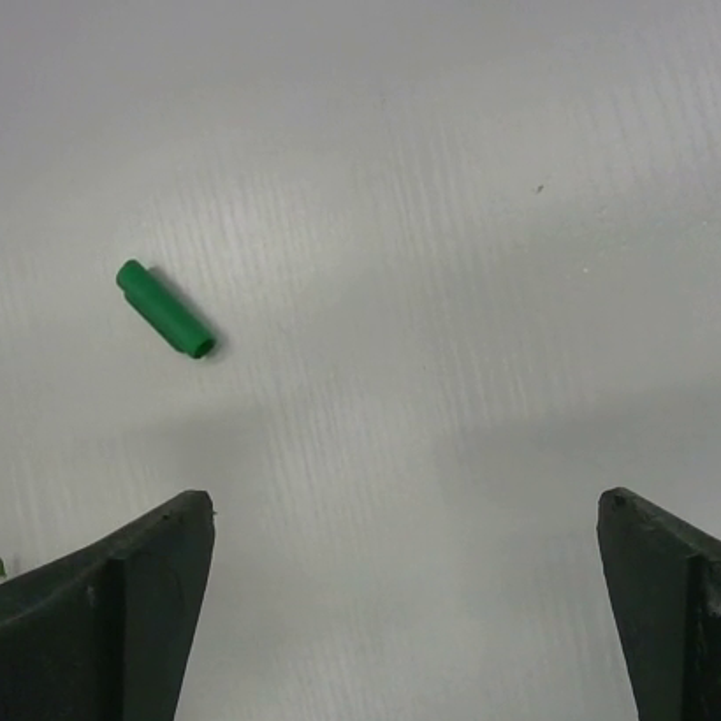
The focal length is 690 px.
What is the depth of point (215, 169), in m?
0.24
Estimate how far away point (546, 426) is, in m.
0.22
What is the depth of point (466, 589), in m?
0.23
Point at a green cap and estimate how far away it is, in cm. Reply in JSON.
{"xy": [145, 291], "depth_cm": 24.2}
